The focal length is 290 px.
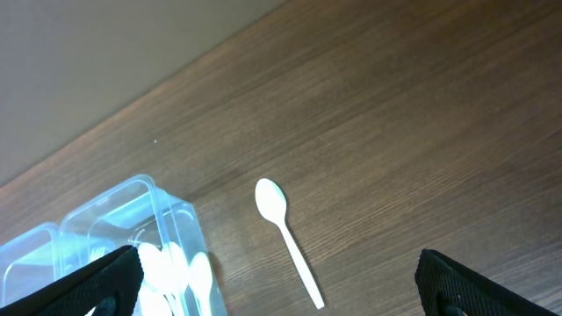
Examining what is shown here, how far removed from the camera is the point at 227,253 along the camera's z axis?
14.31 inches

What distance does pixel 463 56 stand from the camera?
0.369m

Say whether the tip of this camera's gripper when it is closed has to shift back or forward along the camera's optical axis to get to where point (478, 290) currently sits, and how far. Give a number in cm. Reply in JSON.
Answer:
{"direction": "back", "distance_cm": 2.8}

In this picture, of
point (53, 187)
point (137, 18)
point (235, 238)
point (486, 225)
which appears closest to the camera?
point (486, 225)

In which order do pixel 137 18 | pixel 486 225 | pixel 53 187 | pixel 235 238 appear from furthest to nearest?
pixel 53 187, pixel 137 18, pixel 235 238, pixel 486 225

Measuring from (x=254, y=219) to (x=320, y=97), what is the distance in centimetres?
19.1

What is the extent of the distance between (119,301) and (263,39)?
45.9 cm

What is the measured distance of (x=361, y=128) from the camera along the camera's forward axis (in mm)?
373

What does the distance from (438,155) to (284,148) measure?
190mm

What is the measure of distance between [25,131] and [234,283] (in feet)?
1.411

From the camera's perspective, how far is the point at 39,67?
0.397 m

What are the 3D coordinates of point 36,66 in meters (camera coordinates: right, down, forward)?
(-0.339, -0.127, 0.396)

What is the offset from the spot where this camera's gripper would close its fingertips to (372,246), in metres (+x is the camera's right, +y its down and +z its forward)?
(0.106, 0.066, 0.225)

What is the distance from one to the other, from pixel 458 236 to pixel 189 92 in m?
0.431

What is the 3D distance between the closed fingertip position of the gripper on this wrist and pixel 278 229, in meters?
0.267

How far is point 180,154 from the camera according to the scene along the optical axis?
0.439 metres

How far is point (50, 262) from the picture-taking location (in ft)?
1.315

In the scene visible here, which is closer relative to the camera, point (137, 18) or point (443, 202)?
point (443, 202)

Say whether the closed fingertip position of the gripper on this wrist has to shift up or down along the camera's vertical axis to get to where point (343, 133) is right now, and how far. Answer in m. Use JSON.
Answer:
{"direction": "up", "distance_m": 0.065}

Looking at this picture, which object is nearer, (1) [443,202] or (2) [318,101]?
(1) [443,202]

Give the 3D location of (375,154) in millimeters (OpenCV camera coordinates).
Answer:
(121, -2, 355)

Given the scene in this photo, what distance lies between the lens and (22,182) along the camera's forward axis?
1.690ft

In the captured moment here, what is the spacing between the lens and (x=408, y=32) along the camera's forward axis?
1.326ft

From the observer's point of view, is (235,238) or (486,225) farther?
(235,238)

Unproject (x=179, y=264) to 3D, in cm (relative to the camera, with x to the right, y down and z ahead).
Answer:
(-12.4, 13.5, 35.5)

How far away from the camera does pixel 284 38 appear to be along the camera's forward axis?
1.522ft

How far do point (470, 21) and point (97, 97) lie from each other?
579 mm
